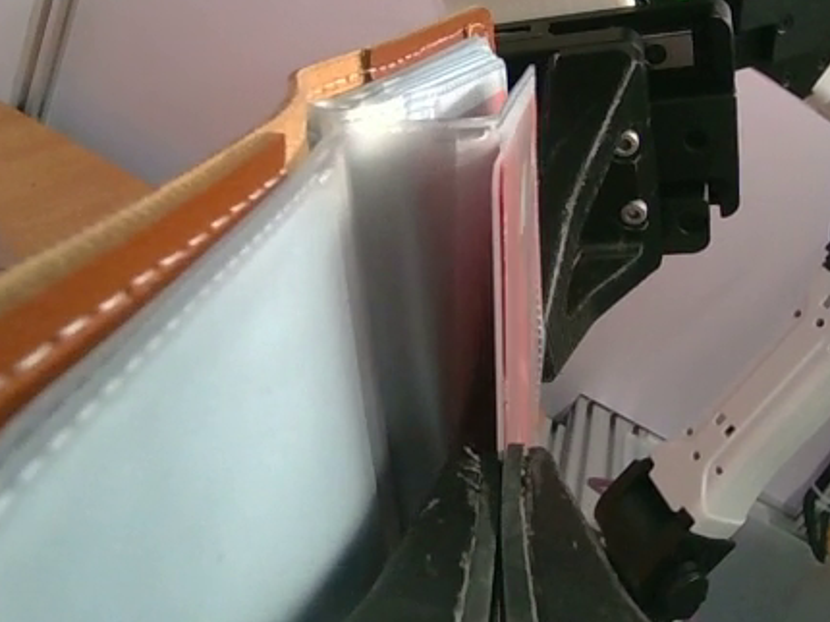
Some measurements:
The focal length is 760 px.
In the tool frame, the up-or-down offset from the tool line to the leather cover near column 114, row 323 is 0.040 m up.
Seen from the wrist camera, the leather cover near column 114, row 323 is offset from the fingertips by 0.029 m left.
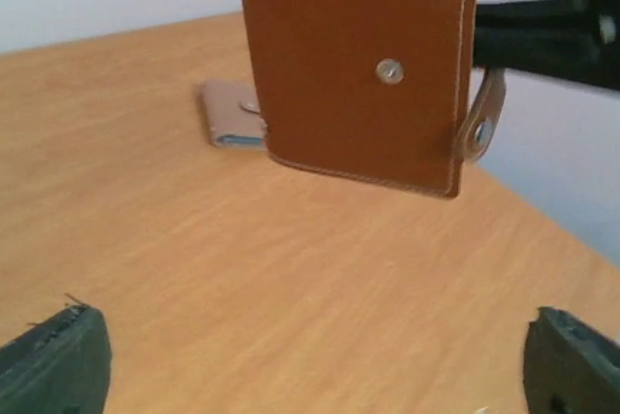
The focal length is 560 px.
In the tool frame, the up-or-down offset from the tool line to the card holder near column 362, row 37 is 0.025 m up.
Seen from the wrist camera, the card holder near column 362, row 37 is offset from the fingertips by 0.013 m right.
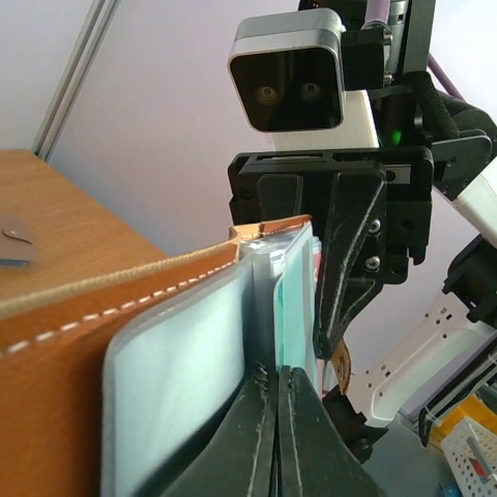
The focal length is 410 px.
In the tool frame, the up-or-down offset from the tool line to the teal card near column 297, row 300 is 0.007 m up.
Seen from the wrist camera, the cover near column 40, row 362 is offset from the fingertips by 0.028 m left.
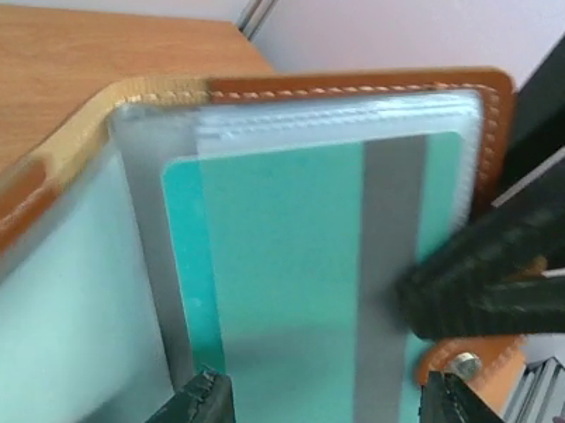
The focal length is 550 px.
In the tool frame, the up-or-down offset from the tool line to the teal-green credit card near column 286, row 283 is 0.015 m up.
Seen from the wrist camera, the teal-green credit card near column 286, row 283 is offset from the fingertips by 0.008 m left.
